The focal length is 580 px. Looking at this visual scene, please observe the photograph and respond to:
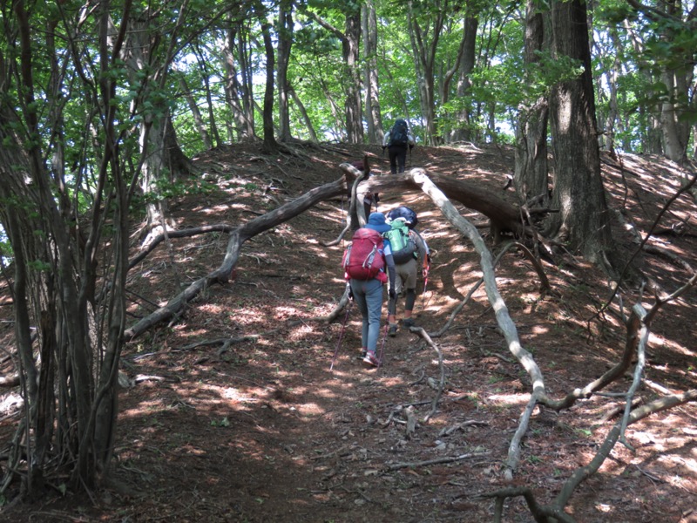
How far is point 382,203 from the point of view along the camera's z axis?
574 inches

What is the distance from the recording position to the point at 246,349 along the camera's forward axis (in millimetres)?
7527

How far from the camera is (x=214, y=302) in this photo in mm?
8625

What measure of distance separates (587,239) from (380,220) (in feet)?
14.6

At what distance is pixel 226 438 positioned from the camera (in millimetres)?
5418

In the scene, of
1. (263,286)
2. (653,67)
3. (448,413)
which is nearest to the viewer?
(653,67)

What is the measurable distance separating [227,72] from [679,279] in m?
13.8

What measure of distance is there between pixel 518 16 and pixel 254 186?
775 inches

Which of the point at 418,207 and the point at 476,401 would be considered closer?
the point at 476,401

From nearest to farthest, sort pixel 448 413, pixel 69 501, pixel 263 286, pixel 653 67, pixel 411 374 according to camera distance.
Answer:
pixel 653 67, pixel 69 501, pixel 448 413, pixel 411 374, pixel 263 286

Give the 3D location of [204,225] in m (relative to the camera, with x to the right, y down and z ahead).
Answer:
(-2.79, -0.70, 11.27)

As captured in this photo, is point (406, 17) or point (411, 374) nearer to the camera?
point (411, 374)

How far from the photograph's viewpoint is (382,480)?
494 centimetres

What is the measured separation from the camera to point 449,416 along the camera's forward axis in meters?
5.94

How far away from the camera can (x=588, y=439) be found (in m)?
5.21

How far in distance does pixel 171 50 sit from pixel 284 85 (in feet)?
46.6

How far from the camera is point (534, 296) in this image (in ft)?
28.7

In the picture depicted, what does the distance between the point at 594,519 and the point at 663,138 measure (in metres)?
23.0

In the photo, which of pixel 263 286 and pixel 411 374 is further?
pixel 263 286

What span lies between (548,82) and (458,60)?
40.0 ft

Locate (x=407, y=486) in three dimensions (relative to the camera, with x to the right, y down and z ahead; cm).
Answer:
(48, 186, 480)

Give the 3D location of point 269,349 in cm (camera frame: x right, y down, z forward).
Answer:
(-104, 115, 766)

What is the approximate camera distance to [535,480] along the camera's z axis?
4.64m
